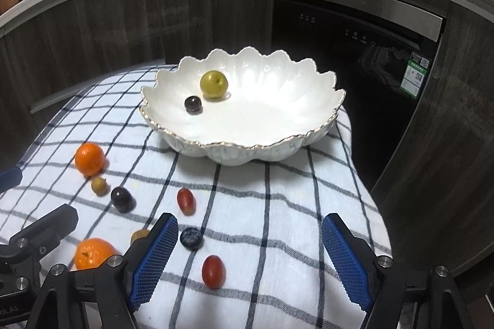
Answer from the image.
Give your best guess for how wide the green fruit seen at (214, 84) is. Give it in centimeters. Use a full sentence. Measured across, the green fruit seen at (214, 84) comes to 5 cm.
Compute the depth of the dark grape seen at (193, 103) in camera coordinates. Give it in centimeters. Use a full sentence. From where the picture was taken, the dark grape seen at (193, 103) is about 33 cm away.
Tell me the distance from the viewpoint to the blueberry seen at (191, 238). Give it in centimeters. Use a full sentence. Seen from the camera, the blueberry seen at (191, 238) lies at a depth of 19 cm.
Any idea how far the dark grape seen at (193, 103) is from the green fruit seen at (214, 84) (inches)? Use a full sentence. The Euclidean distance from the dark grape seen at (193, 103) to the green fruit seen at (214, 84) measures 2 in.
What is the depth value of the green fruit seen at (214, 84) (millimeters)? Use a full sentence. Along the camera's viewing axis, the green fruit seen at (214, 84) is 346 mm out.
